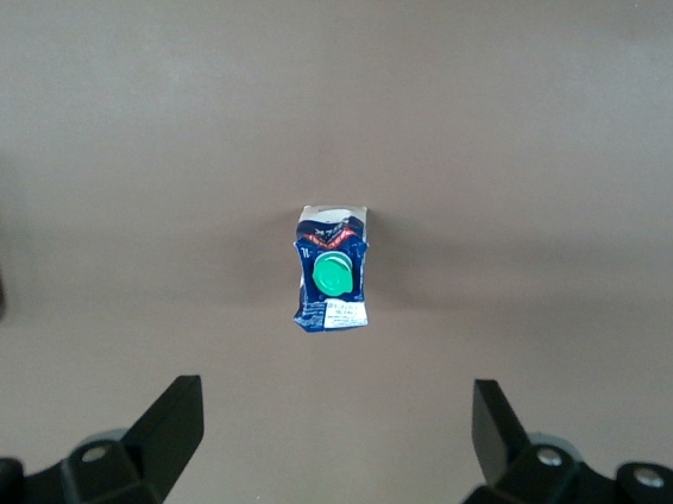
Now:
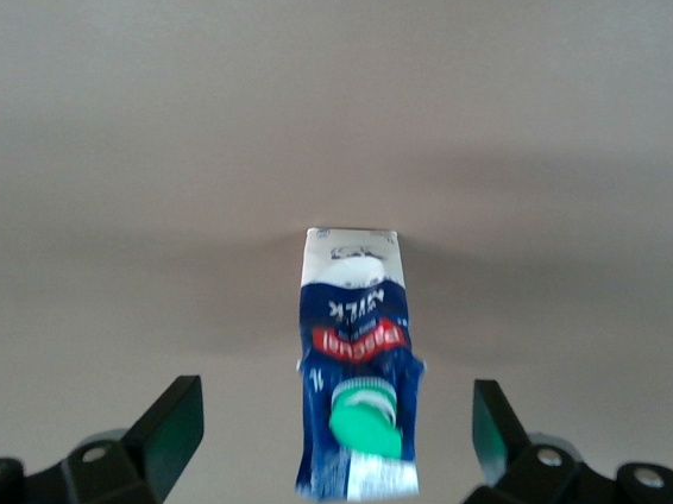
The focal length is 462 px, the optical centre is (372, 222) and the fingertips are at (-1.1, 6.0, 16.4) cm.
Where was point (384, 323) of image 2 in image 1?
[346, 229]
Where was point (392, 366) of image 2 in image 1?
[350, 249]
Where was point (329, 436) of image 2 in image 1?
[313, 284]
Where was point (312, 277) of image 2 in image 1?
[303, 219]
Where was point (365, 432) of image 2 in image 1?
[332, 272]
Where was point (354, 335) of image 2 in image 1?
[329, 240]
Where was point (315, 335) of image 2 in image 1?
[305, 235]
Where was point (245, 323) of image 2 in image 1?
[258, 280]
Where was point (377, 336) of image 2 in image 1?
[342, 235]
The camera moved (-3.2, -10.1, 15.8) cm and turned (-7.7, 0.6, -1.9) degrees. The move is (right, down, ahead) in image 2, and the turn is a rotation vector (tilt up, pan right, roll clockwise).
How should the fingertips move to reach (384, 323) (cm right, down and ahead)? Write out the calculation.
Same point in image 1: (346, 229)
Lens distortion: small
Corrected for the turn = (346, 229) rotated by (7.7, -0.6, 1.9) degrees = (342, 166)
Shift in y = 166 - 323 = -157 px
Pixels from centre = 166 - 222 = -56 px
Depth = (focal length * move down - pixels from centre * move ahead) / shift = (462 * (-10.1) - (-56) * 15.8) / (-157) = (-4666.2 - (-884.8)) / (-157) = -3781.4 / (-157) = 24.1 cm
Right of the camera = (x - centre x) * depth / focal length = (384 - 372) * 24.1 / 462 = 0.6 cm
Down from the camera = (y - centre y) * depth / focal length = (323 - 222) * 24.1 / 462 = 5.3 cm
From the fingertips = (right, down, depth) - fingertips = (0.6, 5.3, 24.1) - (-1.1, 6.0, 16.4) = (1.7, -0.7, 7.7) cm
Between the fingers? no
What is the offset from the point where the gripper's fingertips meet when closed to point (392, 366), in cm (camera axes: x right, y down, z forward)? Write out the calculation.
Same point in image 1: (350, 249)
Lens distortion: small
Corrected for the turn = (350, 249) rotated by (7.7, -0.6, 1.9) degrees = (345, 186)
Shift in y = 186 - 366 = -180 px
Pixels from centre = 186 - 222 = -36 px
Depth = (focal length * move down - pixels from centre * move ahead) / shift = (462 * (-10.1) - (-36) * 15.8) / (-180) = (-4666.2 - (-568.8)) / (-180) = -4097.4 / (-180) = 22.8 cm
Right of the camera = (x - centre x) * depth / focal length = (392 - 372) * 22.8 / 462 = 1.0 cm
Down from the camera = (y - centre y) * depth / focal length = (366 - 222) * 22.8 / 462 = 7.1 cm
From the fingertips = (right, down, depth) - fingertips = (1.0, 7.1, 22.8) - (-1.1, 6.0, 16.4) = (2.1, 1.1, 6.4) cm
Between the fingers? no
